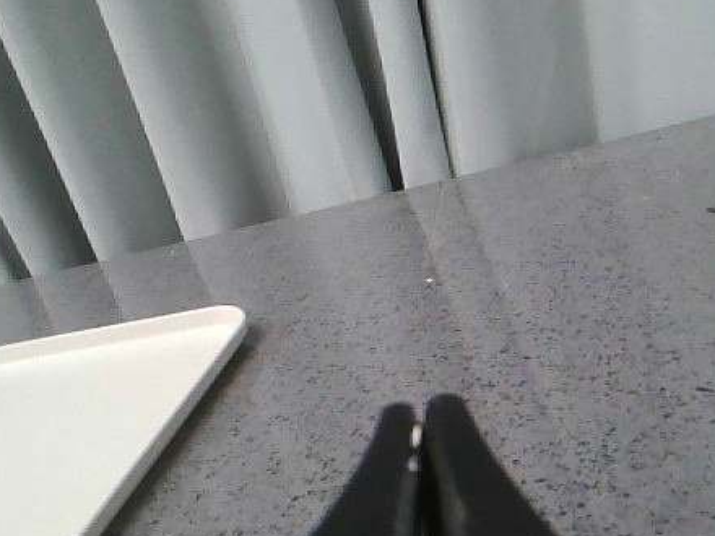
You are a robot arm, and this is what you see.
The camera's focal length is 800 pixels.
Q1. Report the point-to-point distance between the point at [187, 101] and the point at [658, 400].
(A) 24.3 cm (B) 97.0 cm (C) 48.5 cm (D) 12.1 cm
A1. C

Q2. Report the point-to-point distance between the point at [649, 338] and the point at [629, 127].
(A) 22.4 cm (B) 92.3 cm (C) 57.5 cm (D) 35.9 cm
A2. D

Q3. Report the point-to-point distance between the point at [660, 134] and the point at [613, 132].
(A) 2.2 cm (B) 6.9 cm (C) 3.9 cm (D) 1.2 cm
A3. B

